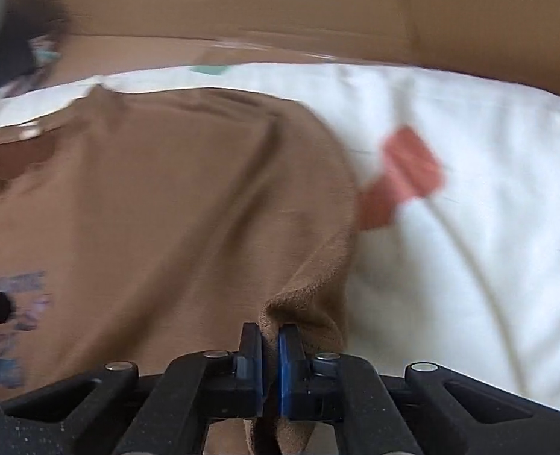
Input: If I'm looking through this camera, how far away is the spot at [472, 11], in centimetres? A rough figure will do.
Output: 25
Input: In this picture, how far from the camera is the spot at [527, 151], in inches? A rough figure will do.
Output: 9
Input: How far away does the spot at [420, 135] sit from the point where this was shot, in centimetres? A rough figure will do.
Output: 26
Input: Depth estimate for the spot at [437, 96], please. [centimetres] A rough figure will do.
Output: 27
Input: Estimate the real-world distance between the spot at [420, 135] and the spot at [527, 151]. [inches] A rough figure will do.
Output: 3
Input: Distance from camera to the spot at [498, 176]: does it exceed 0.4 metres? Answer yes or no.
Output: No.
